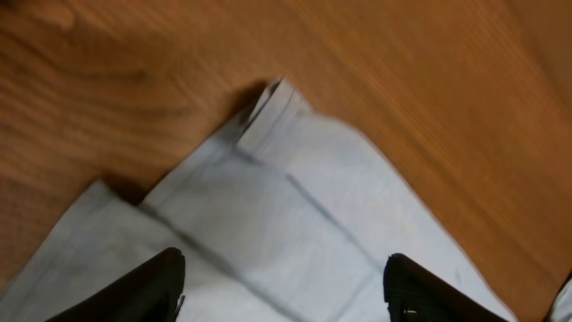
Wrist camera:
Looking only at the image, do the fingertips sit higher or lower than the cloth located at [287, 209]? In the image, the fingertips appear lower than the cloth located at [287, 209].
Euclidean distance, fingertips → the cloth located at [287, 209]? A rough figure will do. It measures 4in.
